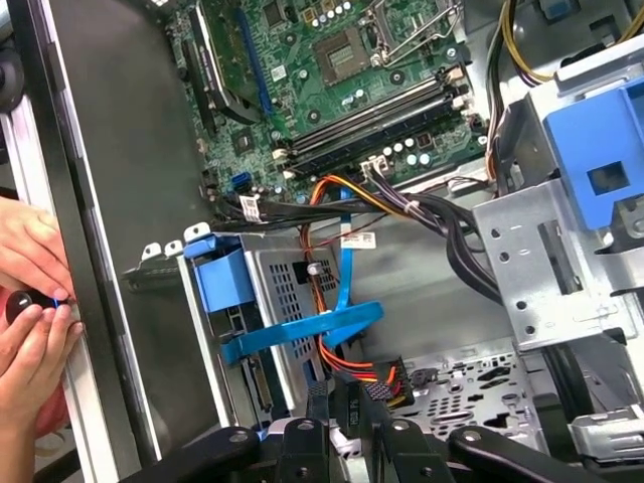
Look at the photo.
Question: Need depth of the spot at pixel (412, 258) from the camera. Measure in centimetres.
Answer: 33.5 cm

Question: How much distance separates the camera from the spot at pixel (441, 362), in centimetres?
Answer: 32.5 cm

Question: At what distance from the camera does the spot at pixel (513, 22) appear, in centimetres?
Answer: 29.6 cm

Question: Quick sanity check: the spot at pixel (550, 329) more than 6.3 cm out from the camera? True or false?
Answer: true

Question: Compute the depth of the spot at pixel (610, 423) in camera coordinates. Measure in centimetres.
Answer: 14.3 cm

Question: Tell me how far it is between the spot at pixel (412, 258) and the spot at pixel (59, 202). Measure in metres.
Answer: 0.255 m

